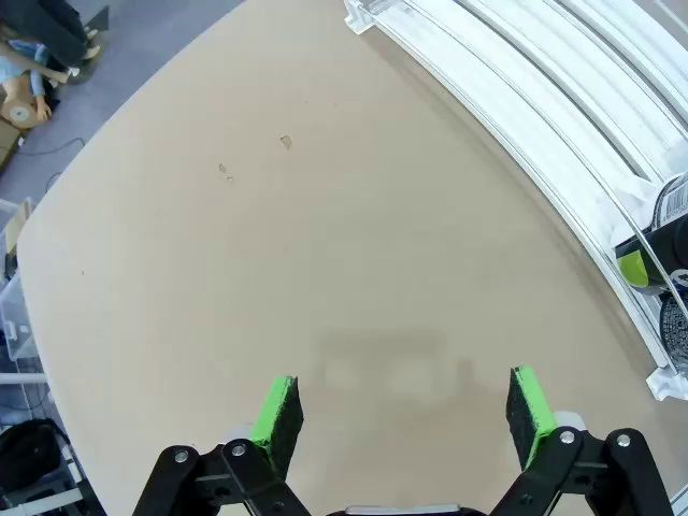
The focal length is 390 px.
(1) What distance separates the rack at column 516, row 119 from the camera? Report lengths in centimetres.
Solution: Depth: 24.1 centimetres.
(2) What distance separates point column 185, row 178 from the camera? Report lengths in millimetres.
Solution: I'd say 309 millimetres.
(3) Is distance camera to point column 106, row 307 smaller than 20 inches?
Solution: yes
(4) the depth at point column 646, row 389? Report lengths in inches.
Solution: About 8.0 inches from the camera.
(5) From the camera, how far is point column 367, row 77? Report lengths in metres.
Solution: It's 0.278 metres away.
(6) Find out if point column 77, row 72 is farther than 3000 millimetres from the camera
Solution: no
